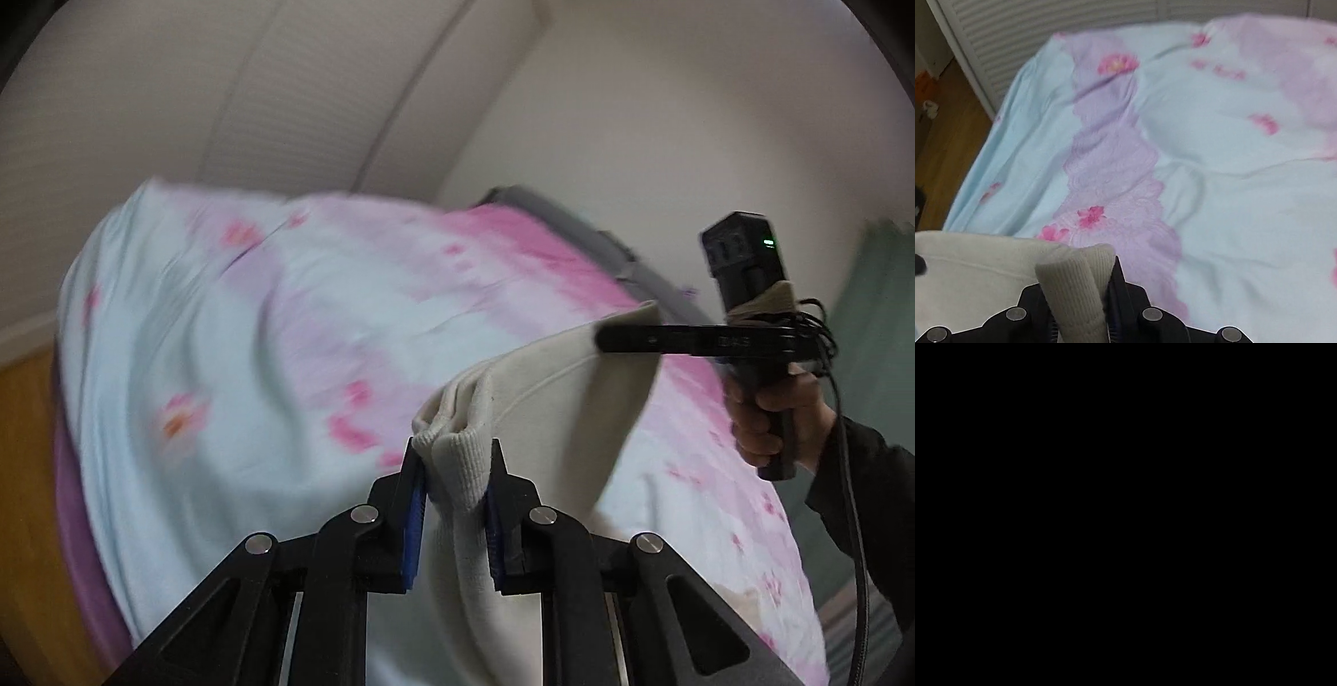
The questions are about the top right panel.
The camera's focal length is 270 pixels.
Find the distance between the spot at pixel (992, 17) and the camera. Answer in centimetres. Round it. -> Roughly 87 cm.
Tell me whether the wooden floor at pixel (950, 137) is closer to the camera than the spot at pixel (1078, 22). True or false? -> False.
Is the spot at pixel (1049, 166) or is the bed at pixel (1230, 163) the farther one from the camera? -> The spot at pixel (1049, 166).
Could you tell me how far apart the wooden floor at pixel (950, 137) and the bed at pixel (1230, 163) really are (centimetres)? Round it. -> Roughly 156 cm.
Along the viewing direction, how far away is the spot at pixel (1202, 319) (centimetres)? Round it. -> Roughly 21 cm.
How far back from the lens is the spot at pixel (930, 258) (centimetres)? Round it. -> Roughly 16 cm.
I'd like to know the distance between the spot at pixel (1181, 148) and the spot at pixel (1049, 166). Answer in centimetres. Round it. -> Roughly 18 cm.
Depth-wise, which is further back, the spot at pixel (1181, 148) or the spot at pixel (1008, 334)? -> The spot at pixel (1181, 148).
